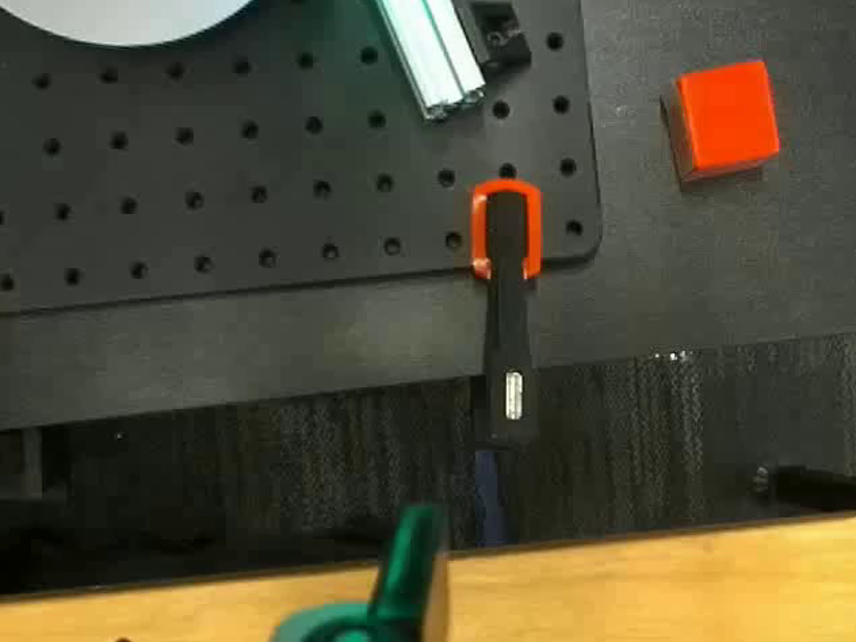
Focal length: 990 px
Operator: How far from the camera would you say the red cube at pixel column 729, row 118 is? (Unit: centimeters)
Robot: Its depth is about 41.3 cm.
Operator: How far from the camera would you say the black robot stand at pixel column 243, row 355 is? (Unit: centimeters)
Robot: Its depth is about 41.8 cm.
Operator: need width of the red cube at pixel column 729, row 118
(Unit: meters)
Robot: My estimate is 0.044 m.
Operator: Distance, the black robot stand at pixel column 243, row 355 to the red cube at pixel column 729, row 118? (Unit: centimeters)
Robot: Estimated: 22.6 cm.
